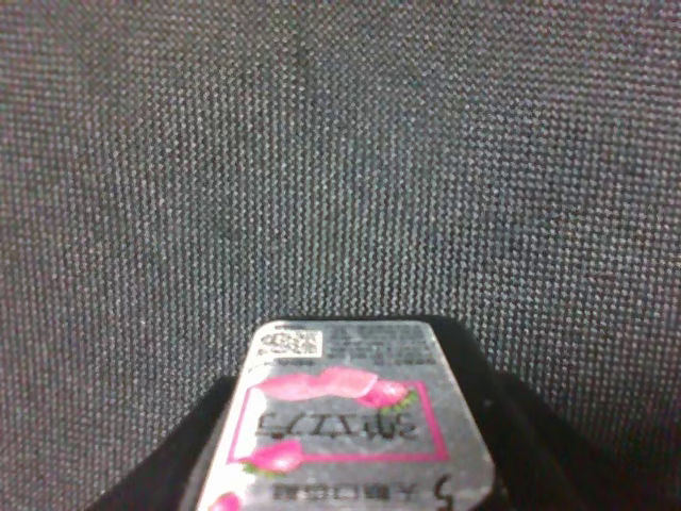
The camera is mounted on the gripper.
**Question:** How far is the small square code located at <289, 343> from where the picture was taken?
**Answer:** 4.1 inches

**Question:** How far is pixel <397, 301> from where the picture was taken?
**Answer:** 5.7 inches

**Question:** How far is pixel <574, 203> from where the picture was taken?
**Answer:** 5.5 inches

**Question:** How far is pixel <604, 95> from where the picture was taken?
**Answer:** 5.3 inches

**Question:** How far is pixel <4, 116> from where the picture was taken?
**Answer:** 5.7 inches

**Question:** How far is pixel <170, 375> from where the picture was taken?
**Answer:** 6.0 inches

